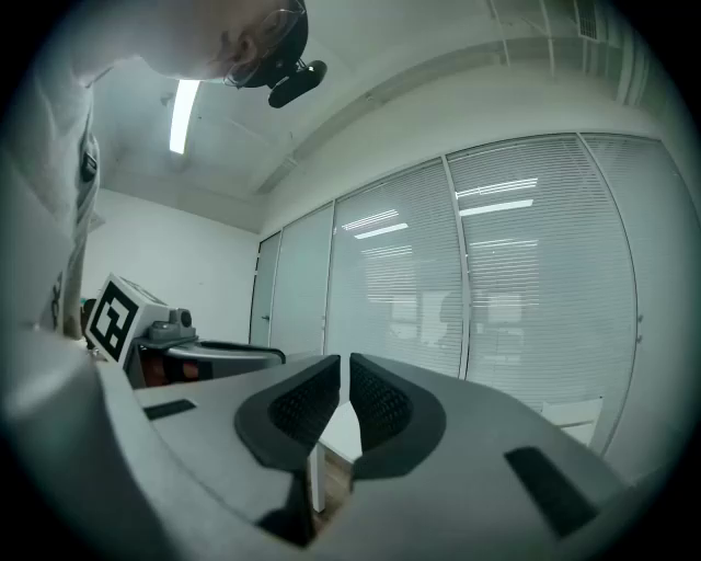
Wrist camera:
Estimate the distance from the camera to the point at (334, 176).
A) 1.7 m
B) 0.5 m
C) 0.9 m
A)
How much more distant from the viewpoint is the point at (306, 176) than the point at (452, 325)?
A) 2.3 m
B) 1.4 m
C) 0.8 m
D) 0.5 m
B)
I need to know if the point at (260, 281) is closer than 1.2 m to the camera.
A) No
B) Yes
A)
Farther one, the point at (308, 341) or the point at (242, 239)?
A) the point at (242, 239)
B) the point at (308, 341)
A)
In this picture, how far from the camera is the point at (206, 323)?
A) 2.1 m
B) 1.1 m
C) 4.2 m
A)
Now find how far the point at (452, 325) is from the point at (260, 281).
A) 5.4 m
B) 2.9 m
B)
